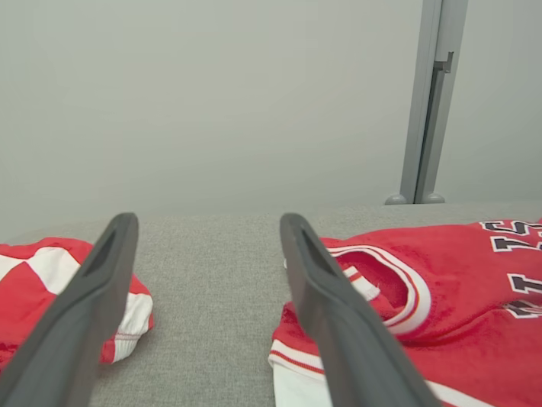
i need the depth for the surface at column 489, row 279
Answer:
Somewhere near 268 mm.
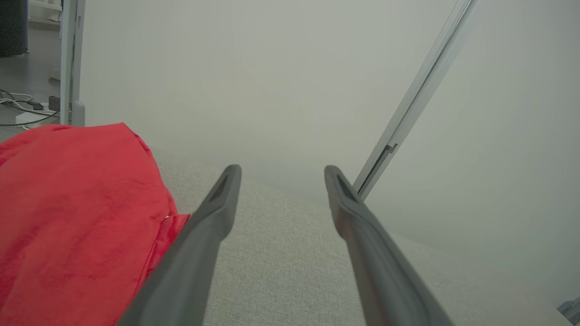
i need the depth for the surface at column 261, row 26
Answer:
Somewhere near 598 mm.
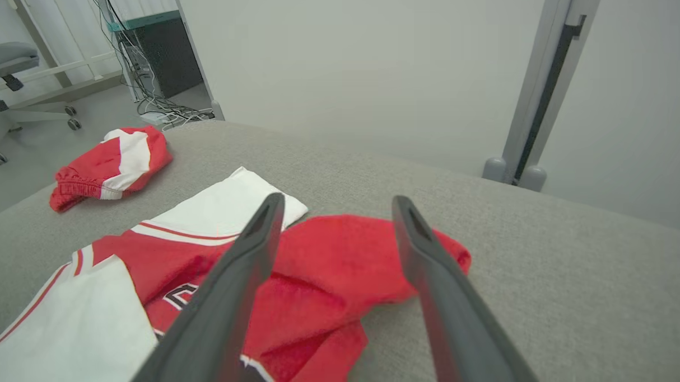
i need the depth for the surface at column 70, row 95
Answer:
Somewhere near 2107 mm.
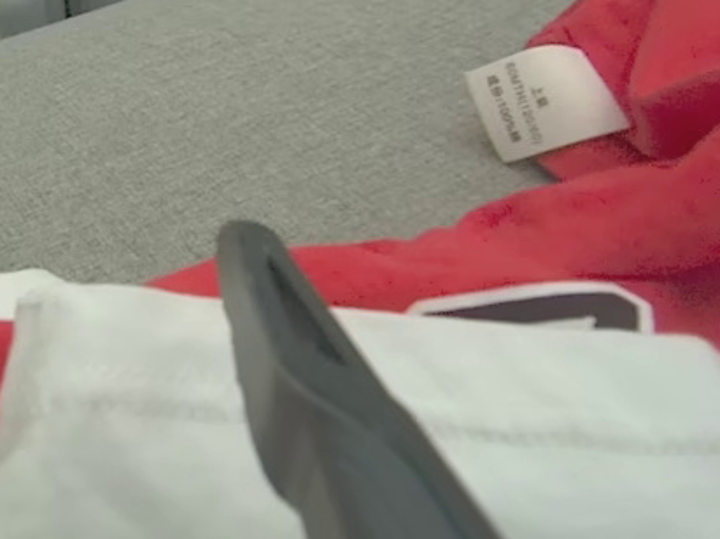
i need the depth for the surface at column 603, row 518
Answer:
Somewhere near 132 mm.
